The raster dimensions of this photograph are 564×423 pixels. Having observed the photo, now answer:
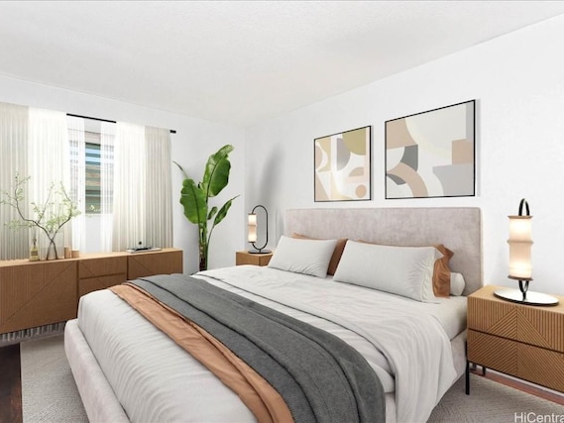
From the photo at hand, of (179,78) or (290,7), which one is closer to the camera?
(290,7)

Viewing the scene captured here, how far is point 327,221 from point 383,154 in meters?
0.93

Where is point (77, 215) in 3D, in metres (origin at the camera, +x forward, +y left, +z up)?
(3.38, 2.18, -0.04)

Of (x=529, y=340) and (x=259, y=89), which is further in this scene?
(x=259, y=89)

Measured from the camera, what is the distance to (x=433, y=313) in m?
2.00

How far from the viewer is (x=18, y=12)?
6.85 feet

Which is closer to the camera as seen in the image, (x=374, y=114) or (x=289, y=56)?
(x=289, y=56)

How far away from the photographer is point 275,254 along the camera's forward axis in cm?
338

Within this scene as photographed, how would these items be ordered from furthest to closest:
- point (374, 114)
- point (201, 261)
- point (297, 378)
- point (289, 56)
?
point (201, 261) → point (374, 114) → point (289, 56) → point (297, 378)

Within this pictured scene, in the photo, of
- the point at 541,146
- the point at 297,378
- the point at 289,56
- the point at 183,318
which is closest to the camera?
the point at 297,378

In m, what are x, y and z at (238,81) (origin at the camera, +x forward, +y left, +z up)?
(3.22, 0.44, 1.31)

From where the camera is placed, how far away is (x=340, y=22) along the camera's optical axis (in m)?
2.20

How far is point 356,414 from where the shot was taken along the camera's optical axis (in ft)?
4.08

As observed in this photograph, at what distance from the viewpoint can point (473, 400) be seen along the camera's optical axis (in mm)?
2086

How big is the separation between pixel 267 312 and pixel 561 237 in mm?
2001

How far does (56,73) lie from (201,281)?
2443 mm

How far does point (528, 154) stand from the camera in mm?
2271

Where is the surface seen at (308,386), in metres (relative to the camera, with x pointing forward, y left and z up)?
(1.19, -0.10, -0.65)

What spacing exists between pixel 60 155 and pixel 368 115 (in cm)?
326

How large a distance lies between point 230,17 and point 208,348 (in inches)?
80.6

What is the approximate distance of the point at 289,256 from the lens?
10.5 ft

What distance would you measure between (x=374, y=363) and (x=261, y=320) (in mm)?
595

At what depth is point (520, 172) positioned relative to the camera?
7.57 feet
